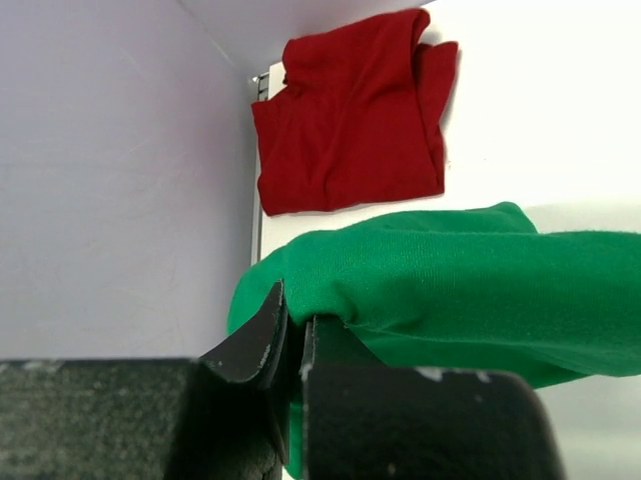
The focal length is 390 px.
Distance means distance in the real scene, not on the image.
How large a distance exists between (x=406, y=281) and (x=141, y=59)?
1.564 feet

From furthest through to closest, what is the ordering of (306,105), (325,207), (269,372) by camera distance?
(306,105) > (325,207) > (269,372)

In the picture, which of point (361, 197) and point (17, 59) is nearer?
point (17, 59)

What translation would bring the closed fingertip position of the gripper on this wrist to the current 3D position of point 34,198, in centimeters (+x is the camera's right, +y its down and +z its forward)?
(-23.6, -5.5, 18.0)

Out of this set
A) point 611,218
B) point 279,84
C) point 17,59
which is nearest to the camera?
point 17,59

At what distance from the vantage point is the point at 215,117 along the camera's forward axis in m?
0.571

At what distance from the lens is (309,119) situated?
0.538 m

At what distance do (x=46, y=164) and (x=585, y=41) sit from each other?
56.2 centimetres

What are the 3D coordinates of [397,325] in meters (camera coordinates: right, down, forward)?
(0.024, 0.025, 0.118)

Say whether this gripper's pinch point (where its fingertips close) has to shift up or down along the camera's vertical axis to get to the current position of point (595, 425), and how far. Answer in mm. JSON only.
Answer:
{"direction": "down", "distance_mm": 136}

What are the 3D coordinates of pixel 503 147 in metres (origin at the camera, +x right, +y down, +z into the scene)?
(0.205, -0.106, 0.433)

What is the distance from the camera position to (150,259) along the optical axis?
0.429 meters

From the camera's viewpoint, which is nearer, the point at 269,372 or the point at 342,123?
the point at 269,372

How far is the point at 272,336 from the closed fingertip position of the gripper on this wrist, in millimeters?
59

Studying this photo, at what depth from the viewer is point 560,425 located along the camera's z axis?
336 mm

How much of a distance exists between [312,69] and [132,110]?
246 mm

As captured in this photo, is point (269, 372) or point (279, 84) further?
point (279, 84)

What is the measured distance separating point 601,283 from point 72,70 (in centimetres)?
45.5

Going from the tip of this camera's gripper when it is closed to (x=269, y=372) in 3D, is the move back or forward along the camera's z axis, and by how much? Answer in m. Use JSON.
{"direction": "back", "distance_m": 0.083}

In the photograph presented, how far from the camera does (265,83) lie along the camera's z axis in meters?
0.649

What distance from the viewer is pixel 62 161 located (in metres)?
0.356

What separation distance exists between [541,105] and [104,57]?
1.562 feet

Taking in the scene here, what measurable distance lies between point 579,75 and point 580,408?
340mm

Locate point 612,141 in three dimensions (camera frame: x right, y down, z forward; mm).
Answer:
(291, -101, 385)

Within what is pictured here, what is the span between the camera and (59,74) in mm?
366

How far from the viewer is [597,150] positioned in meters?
0.388

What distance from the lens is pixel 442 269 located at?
0.116 m
